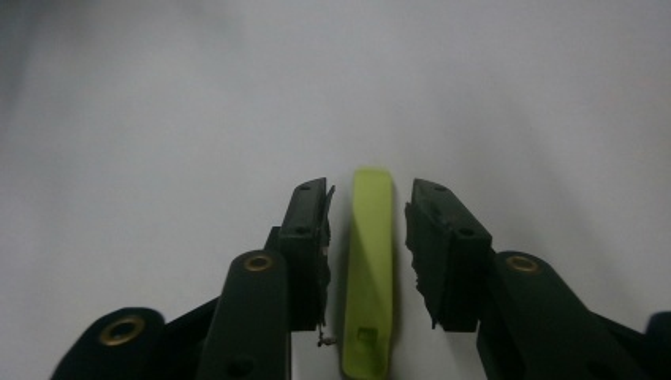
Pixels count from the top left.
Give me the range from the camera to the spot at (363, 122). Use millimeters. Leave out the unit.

142

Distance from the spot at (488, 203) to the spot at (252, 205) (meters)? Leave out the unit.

0.086

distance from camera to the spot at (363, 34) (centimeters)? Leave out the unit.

16.5

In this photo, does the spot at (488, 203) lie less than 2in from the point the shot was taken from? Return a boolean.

False

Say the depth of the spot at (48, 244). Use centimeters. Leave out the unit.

12.0

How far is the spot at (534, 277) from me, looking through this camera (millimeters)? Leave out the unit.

65

